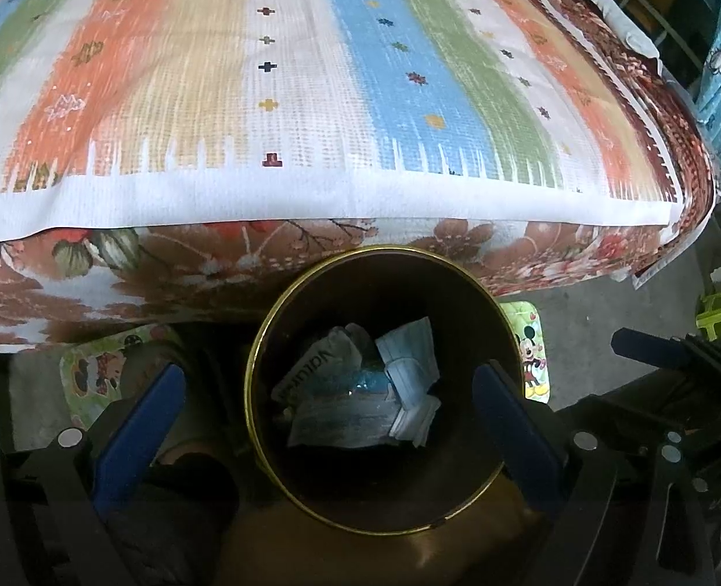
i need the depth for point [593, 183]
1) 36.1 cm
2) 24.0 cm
1
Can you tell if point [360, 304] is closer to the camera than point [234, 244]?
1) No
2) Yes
1
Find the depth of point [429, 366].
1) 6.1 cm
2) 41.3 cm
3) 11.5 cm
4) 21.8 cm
2
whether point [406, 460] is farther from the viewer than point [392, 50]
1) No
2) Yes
2
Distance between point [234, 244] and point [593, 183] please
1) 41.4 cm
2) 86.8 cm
1
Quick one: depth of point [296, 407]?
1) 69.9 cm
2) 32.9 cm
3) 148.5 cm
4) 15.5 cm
2
